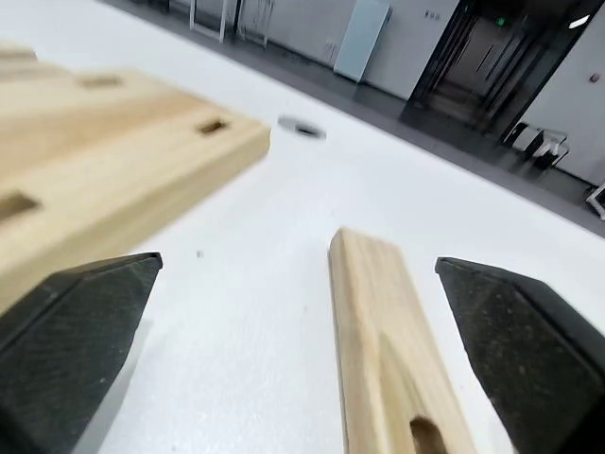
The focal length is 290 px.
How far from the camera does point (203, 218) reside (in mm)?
157

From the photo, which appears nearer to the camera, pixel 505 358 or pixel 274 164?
pixel 505 358

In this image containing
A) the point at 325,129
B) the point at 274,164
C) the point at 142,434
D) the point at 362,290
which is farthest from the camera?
the point at 325,129

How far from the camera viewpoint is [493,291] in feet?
0.23

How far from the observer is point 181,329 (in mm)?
109

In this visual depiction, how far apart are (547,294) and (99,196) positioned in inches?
5.63

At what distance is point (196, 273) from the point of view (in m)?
0.13

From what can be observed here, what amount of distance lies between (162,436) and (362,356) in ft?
0.22

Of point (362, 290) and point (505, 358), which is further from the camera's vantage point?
point (362, 290)

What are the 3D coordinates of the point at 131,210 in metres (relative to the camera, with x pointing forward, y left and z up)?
(0.116, 0.069, 0.013)

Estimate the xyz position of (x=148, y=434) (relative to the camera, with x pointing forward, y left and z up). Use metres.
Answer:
(0.082, 0.043, -0.054)

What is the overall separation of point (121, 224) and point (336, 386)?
105mm

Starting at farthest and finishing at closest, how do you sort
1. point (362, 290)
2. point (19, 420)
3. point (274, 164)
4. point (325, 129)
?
point (325, 129)
point (274, 164)
point (362, 290)
point (19, 420)

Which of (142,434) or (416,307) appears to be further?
(416,307)

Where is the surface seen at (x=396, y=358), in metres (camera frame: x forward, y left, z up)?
(0.105, -0.035, -0.042)

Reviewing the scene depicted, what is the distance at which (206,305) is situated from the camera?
0.12 m

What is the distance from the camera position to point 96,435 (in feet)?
0.25

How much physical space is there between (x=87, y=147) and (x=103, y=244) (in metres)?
0.06

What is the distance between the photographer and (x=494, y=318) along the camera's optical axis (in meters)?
0.07

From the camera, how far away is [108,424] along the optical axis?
0.08 meters

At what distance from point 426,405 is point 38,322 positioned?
106mm

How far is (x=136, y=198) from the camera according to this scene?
118mm
